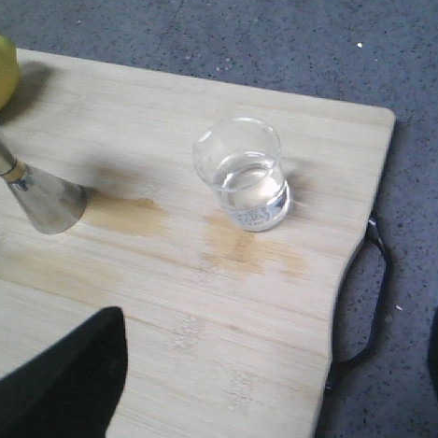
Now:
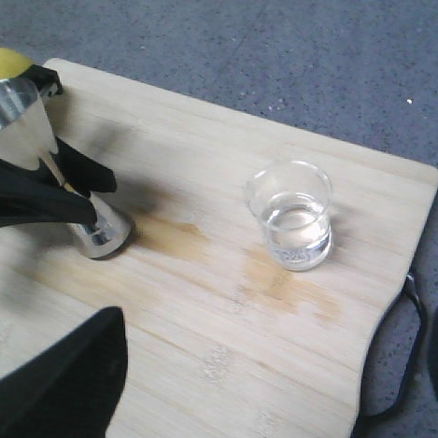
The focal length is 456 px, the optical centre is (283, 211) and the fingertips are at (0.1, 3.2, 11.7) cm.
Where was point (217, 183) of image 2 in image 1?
[169, 153]
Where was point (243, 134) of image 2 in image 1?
[190, 99]
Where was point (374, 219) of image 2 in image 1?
[330, 169]
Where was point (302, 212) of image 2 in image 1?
[256, 171]
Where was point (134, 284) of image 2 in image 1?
[94, 266]
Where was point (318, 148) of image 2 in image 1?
[269, 104]
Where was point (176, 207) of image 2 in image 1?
[129, 183]
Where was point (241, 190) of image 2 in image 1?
[194, 157]
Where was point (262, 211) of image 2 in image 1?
[214, 175]
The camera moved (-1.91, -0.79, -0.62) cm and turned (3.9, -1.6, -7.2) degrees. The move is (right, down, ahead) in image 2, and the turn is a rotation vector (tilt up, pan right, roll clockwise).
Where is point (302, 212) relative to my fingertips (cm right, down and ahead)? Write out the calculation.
Same point in image 1: (256, 171)
Lens distortion: small
Without the rotation = (256, 171) rotated by (-3.9, 1.6, 7.2) degrees = (272, 200)
Parallax in x = 272 − 302 = -30 px
Pixels from centre = 272 − 283 = -11 px
Depth = (focal length × move right − pixels from centre × move ahead) / parallax = (456 × (-1.91) − (-11) × (-0.62)) / (-30) = (-870.96 − 6.82) / (-30) = -877.78 / (-30) = 29.3 cm
Right of the camera = (x − centre x) × depth / focal length = (302 − 283) × 29.3 / 456 = 1.2 cm
Down from the camera = (y − centre y) × depth / focal length = (212 − 211) × 29.3 / 456 = 0.1 cm
From the fingertips = (right, down, depth) − fingertips = (1.2, 0.1, 29.3) − (0.1, 3.2, 11.7) = (1.1, -3.1, 17.6) cm
Is that point where the fingertips would close? no
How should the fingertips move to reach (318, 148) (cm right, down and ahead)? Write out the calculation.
Same point in image 1: (269, 104)
Lens distortion: small
Without the rotation = (269, 104) rotated by (-3.9, 1.6, 7.2) degrees = (293, 136)
Parallax in x = 293 − 318 = -25 px
Pixels from centre = 293 − 283 = 10 px
Depth = (focal length × move right − pixels from centre × move ahead) / parallax = (456 × (-1.91) − 10 × (-0.62)) / (-25) = (-870.96 − (-6.2)) / (-25) = -864.76 / (-25) = 34.6 cm
Right of the camera = (x − centre x) × depth / focal length = (318 − 283) × 34.6 / 456 = 2.7 cm
Down from the camera = (y − centre y) × depth / focal length = (148 − 211) × 34.6 / 456 = -4.8 cm
From the fingertips = (right, down, depth) − fingertips = (2.7, -4.8, 34.6) − (0.1, 3.2, 11.7) = (2.6, -8.0, 22.9) cm
Is that point where the fingertips would close? no
